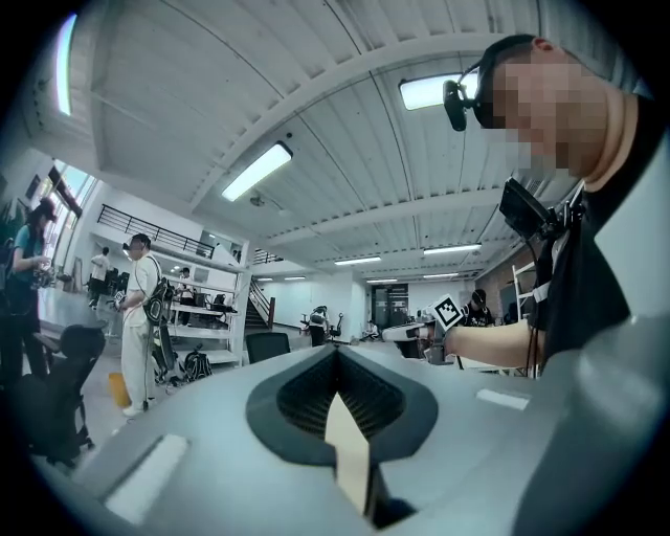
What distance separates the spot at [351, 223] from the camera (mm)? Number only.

2664

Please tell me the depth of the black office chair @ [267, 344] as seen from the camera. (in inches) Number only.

53

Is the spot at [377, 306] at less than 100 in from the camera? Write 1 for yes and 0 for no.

0

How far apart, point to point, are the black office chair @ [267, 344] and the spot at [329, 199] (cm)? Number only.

210

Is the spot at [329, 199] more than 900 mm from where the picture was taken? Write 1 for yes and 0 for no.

1

